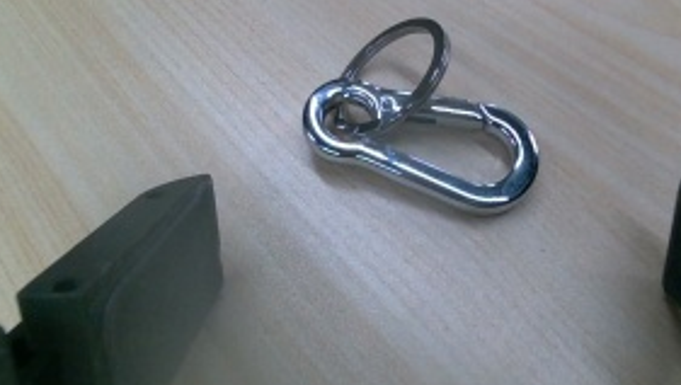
How far off is the table at pixel (127, 27) from whoever took this picture? Use millimetres. No need to be exact. -> 136 mm
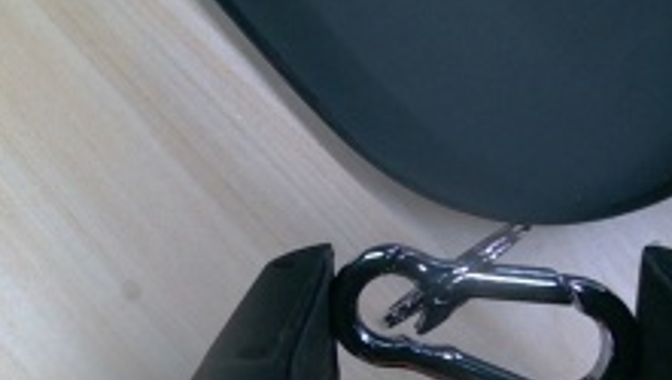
How far off is the surface at (643, 159) from whoever took this picture? Use millimetres. No need to be exact. -> 189 mm
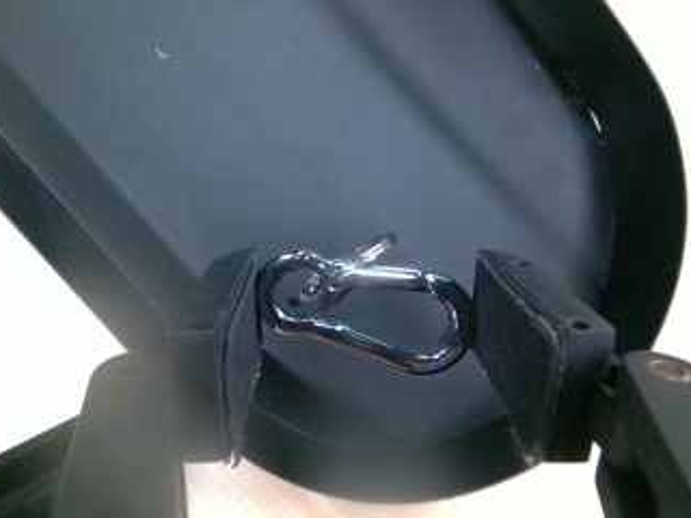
How far off is the shiny metal carabiner at pixel (363, 314) from whoever took this picture? Use millimetres. No need to be exact. -> 155 mm
